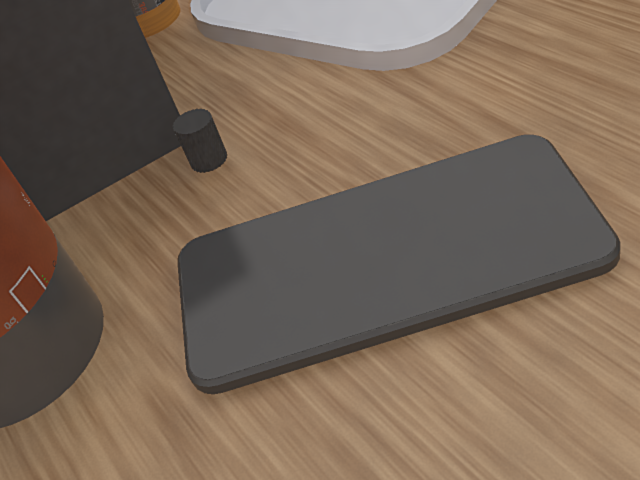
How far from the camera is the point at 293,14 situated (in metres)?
0.44

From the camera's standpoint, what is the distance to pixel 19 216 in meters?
0.26

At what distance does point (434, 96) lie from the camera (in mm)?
359

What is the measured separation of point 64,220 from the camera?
360 millimetres

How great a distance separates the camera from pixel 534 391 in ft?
0.79

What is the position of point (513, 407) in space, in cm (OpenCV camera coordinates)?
(6.1, 5.3, 23.8)

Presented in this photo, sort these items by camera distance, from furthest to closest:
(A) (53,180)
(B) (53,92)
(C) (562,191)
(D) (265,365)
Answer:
(A) (53,180)
(B) (53,92)
(C) (562,191)
(D) (265,365)

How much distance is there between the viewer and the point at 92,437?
26.9 cm

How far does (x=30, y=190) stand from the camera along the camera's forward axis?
0.35 metres

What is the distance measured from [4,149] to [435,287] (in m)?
0.20

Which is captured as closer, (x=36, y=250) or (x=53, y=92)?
(x=36, y=250)

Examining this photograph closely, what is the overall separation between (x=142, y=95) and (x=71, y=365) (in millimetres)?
134

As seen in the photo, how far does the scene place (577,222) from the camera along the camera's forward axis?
274 millimetres

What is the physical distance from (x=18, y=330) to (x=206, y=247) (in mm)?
81

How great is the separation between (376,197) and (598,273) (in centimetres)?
9.1

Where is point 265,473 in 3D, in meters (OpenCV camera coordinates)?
(-0.018, 0.075, 0.243)

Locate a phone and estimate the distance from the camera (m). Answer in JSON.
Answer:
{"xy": [387, 261], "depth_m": 0.282}

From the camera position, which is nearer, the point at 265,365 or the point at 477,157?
the point at 265,365
